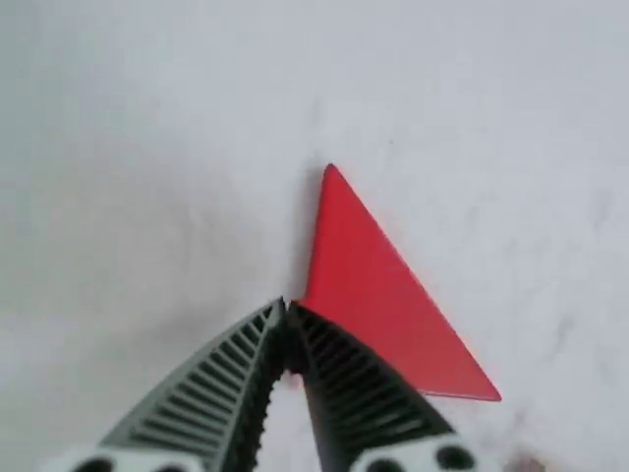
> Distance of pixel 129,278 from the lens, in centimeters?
13.0 centimeters
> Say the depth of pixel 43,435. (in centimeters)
12.6 centimeters
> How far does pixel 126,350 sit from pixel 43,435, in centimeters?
3.2 centimeters
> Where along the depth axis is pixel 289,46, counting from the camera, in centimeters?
14.1 centimeters
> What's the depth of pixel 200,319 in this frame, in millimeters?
134 millimeters
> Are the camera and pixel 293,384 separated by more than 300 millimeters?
No
